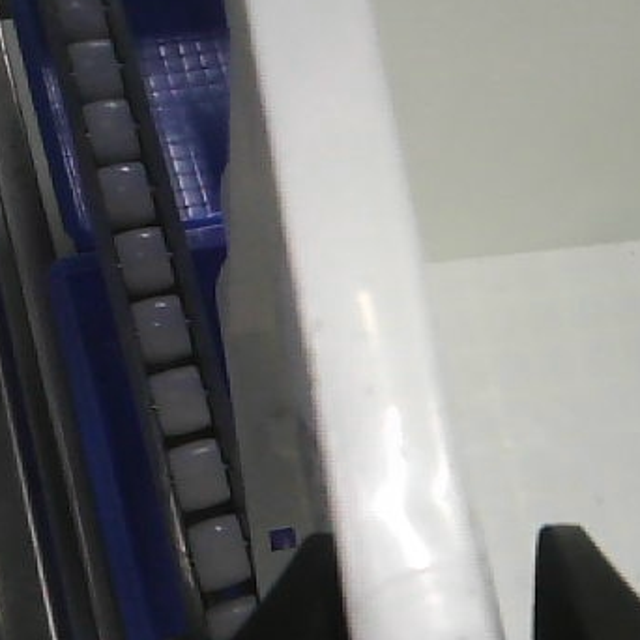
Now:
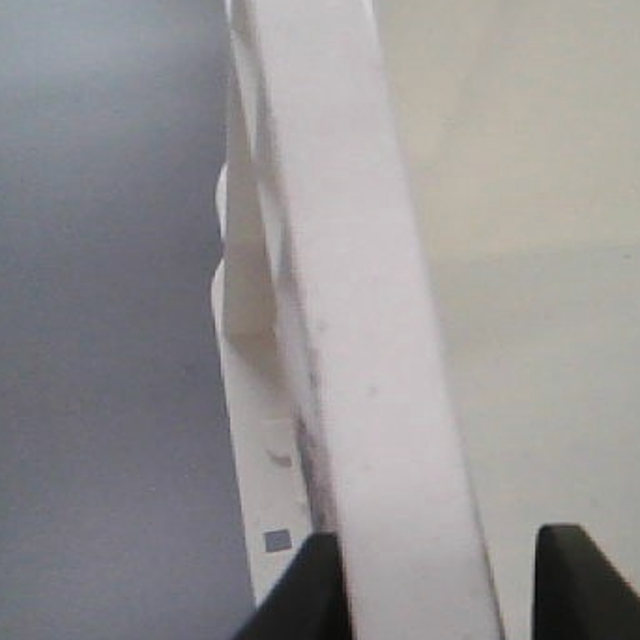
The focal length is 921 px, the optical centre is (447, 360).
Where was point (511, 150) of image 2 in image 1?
[513, 146]
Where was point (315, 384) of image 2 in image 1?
[312, 384]
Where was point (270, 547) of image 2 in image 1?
[274, 545]
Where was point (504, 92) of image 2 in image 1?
[505, 88]
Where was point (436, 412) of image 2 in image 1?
[435, 412]
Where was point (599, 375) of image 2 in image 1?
[602, 371]
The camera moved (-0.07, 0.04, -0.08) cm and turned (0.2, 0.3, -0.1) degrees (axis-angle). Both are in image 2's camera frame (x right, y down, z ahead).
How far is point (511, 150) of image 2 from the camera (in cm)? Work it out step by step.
Match in image 1: (513, 146)
Lens distortion: small
With the camera's turn undone = (513, 146) rotated by (-0.2, -0.3, 0.1) degrees = (508, 150)
Disparity in x = 508 - 511 = -3 px, too small to triangulate
Depth ≈ 27.5 cm
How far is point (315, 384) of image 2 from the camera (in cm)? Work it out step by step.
Match in image 1: (312, 384)
Lens distortion: small
With the camera's turn undone = (312, 384) rotated by (-0.2, -0.3, 0.1) degrees = (307, 387)
Disparity in x = 307 - 315 = -8 px, too small to triangulate
Depth ≈ 9.7 cm
